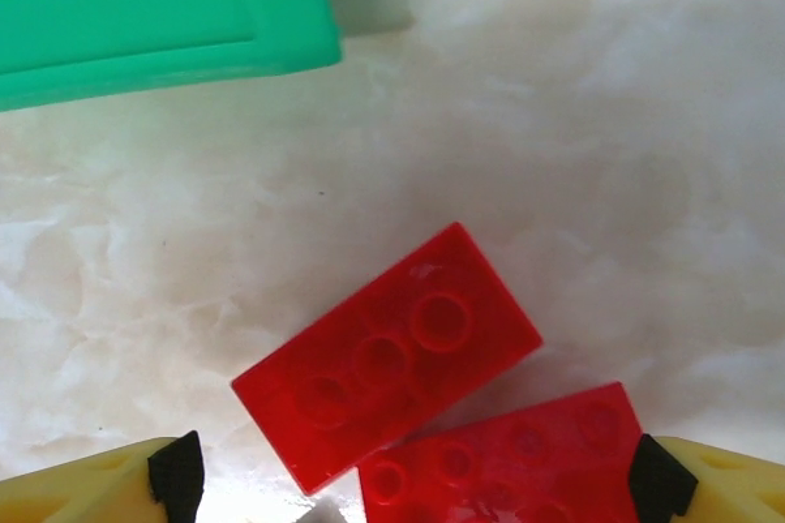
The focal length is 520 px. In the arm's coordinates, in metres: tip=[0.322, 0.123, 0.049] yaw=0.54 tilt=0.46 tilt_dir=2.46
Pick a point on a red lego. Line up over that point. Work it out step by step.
Red lego: at (434, 326)
Spot straight below the gripper: (428, 428)
Offset right in the picture ≈ 0.002 m
Offset up in the picture ≈ 0.022 m
Picture right, in the arm's axes = (cos(yaw), sin(yaw)) = (cos(0.54), sin(0.54)) = (0.858, 0.514)
Picture up, in the arm's axes = (-sin(yaw), cos(yaw)) = (-0.514, 0.858)
Move = offset right × picture right + offset up × picture up = 0.002 × (0.858, 0.514) + 0.022 × (-0.514, 0.858) = (-0.010, 0.020) m
Goal = tip + move = (0.322, 0.123) + (-0.010, 0.020) = (0.312, 0.143) m
Length of the move = √((-0.010)² + 0.020²) = 0.022 m
Already lined up (within 0.02 m)? 0.022 ≥ 0.02, so no
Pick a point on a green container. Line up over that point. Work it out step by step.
Green container: at (90, 24)
Spot straight below the gripper: (428, 428)
Offset right in the picture ≈ -0.066 m
Offset up in the picture ≈ 0.085 m
Picture right, in the arm's axes = (cos(yaw), sin(yaw)) = (cos(0.54), sin(0.54)) = (0.858, 0.514)
Picture up, in the arm's axes = (-sin(yaw), cos(yaw)) = (-0.514, 0.858)
Move = offset right × picture right + offset up × picture up = -0.066 × (0.858, 0.514) + 0.085 × (-0.514, 0.858) = (-0.100, 0.039) m
Goal = tip + move = (0.322, 0.123) + (-0.100, 0.039) = (0.222, 0.162) m
Length of the move = √((-0.100)² + 0.039²) = 0.107 m
Already lined up (within 0.02 m)? 0.107 ≥ 0.02, so no
